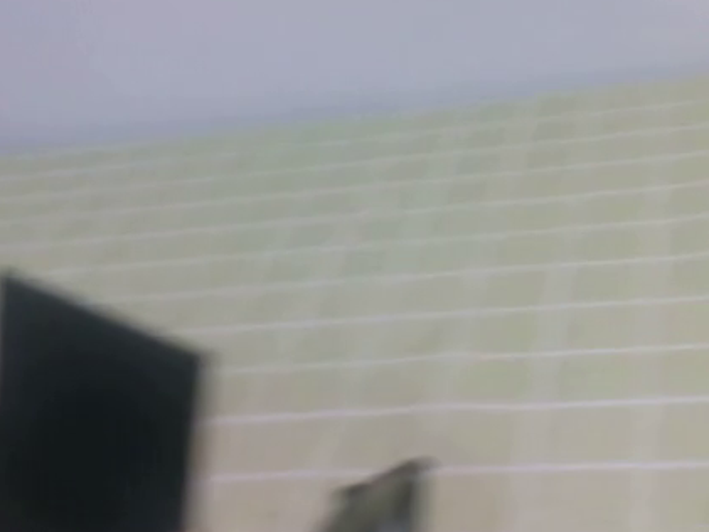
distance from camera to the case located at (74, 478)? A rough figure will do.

approximately 44 cm

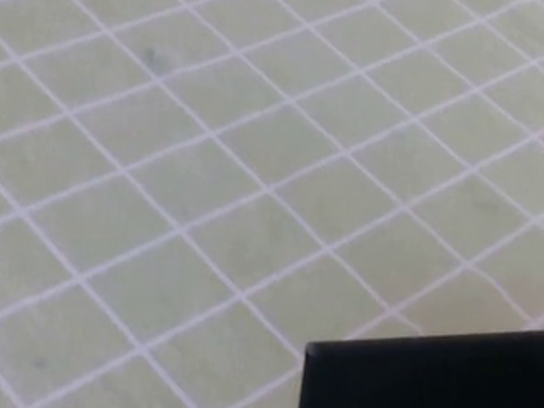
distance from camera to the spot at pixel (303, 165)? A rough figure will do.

approximately 47 cm

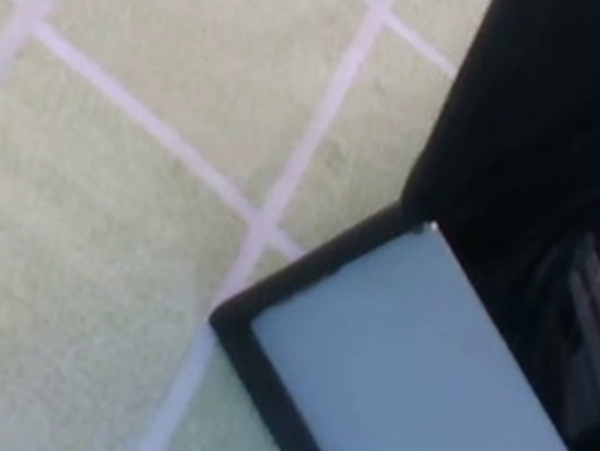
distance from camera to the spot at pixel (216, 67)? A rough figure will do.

approximately 17 cm

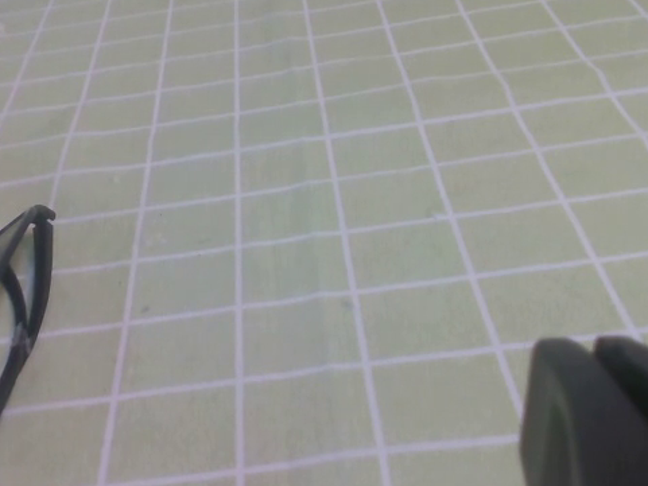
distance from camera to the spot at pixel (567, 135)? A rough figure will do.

approximately 42 cm

